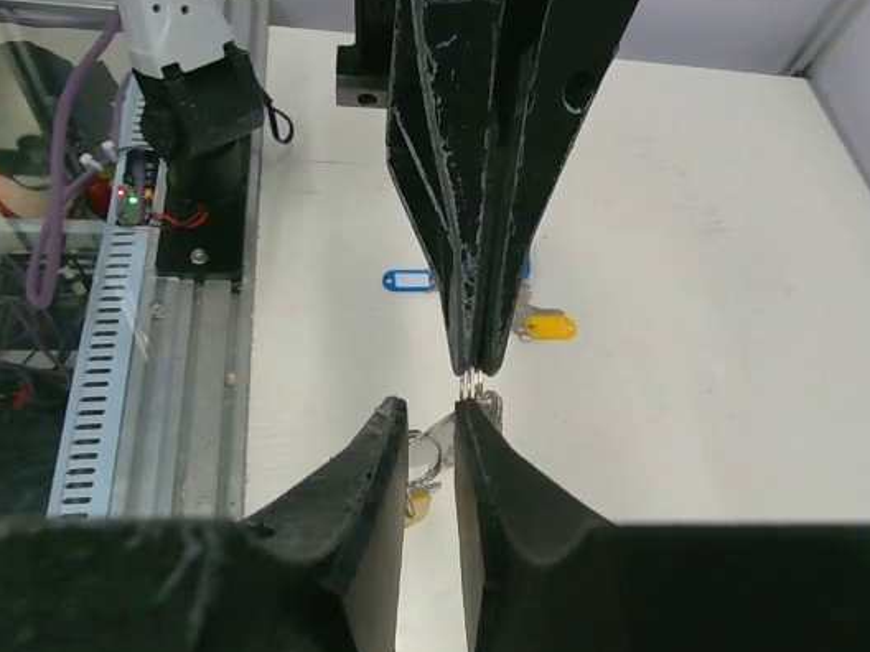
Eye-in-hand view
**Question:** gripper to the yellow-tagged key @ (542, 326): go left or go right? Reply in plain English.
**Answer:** I'm going with right.

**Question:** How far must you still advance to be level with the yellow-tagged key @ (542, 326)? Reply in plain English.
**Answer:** About 28.2cm.

